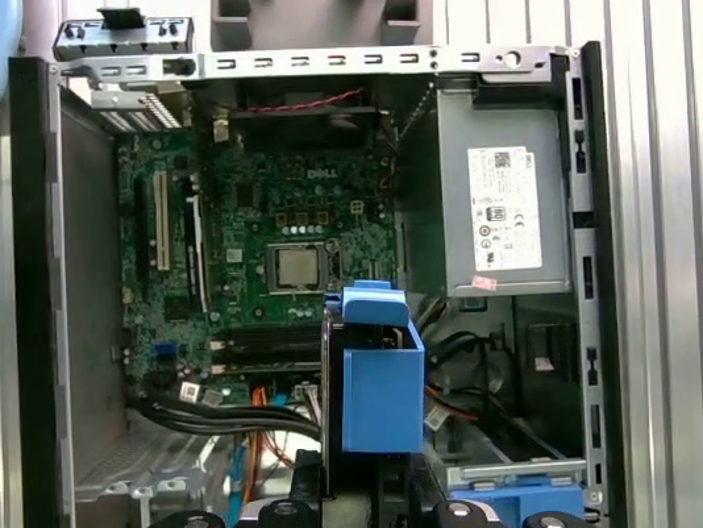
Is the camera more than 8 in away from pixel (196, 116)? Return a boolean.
true
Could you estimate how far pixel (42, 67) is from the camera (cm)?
~30.1 cm
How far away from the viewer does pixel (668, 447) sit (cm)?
~50.0 cm
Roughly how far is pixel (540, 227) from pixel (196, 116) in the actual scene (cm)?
~26.3 cm
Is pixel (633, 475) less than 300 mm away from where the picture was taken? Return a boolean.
false
